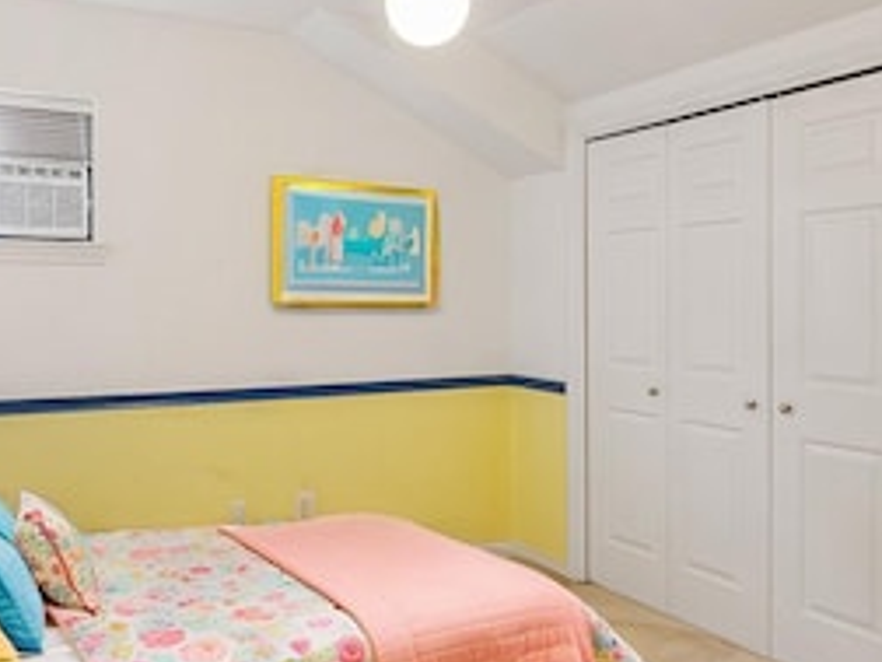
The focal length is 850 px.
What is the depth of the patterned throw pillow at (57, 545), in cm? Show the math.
Endpoints: (26, 491), (89, 614)
Real span ≈ 36.3 cm
Span in pixels = √((89 − 26)² + (614 − 491)²) = 138 px
Depth = focal length × real span / span in pixels = 850 × 36.3 / 138 = 223.6 cm
